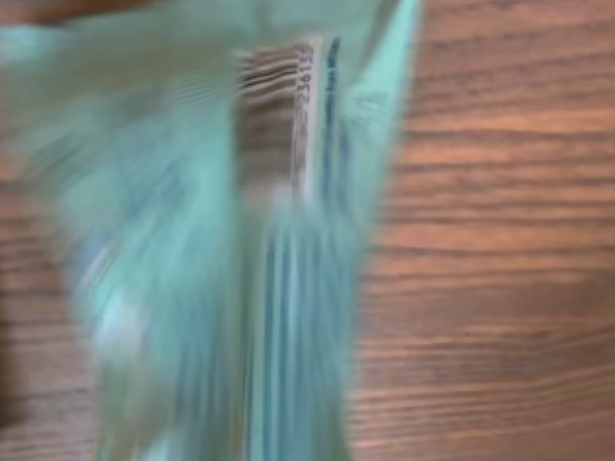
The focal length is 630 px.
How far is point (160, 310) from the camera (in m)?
0.185
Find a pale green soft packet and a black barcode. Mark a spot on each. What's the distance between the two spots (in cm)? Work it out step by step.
Pale green soft packet: pixel (211, 255), depth: about 18.0 cm
Black barcode: pixel (275, 98), depth: about 16.4 cm
Offset across the image: about 4.4 cm
Depth offset = 18.0 - 16.4 = 1.6 cm
Distance = sqrt(offset across the image^2 + depth offset^2) = sqrt(4.4^2 + 1.6^2) = 4.7 cm
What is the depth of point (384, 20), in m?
0.159
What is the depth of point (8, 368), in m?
0.186
